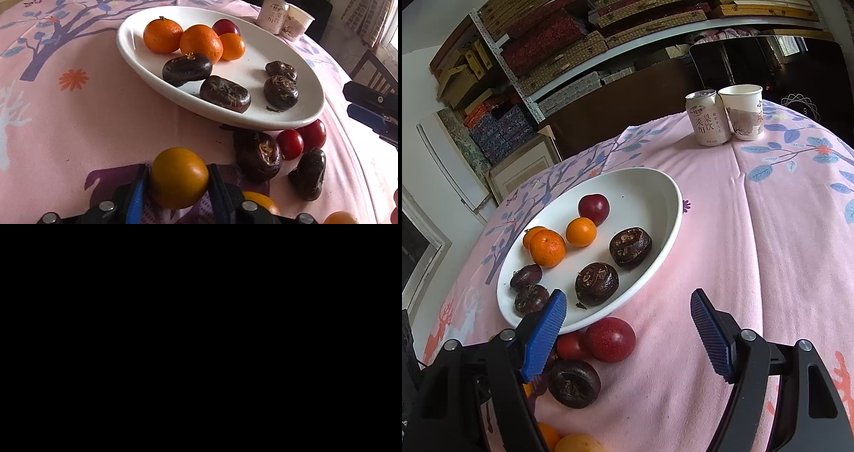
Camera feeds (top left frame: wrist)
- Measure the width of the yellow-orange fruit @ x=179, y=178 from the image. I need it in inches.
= 1.3
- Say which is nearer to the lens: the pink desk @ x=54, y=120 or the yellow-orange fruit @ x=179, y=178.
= yellow-orange fruit
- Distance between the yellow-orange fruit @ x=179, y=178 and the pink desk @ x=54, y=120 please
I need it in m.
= 0.116
